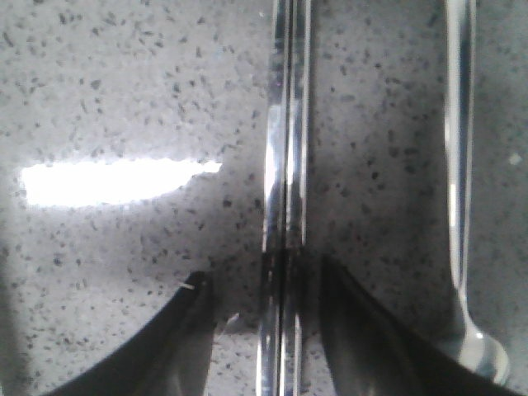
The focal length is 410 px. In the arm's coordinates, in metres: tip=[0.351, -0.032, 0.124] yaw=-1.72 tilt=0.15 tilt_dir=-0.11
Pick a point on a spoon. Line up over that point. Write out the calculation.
Spoon: at (466, 344)
Spot straight below the gripper: (271, 285)
Gap right in the picture ≈ 0.061 m
Gap up in the picture ≈ -0.021 m
Picture right, in the arm's axes = (cos(yaw), sin(yaw)) = (cos(-1.72), sin(-1.72)) = (-0.149, -0.989)
Picture up, in the arm's axes = (-sin(yaw), cos(yaw)) = (0.989, -0.149)
Move = gap right × picture right + gap up × picture up = 0.061 × (-0.149, -0.989) + (-0.021) × (0.989, -0.149) = (-0.030, -0.057) m
Target = tip + move = (0.351, -0.032) + (-0.030, -0.057) = (0.321, -0.089) m
Length of the move = √((-0.030)² + (-0.057)²) = 0.064 m
Lined up before the move (within 0.02 m)? 0.064 ≥ 0.02, so no
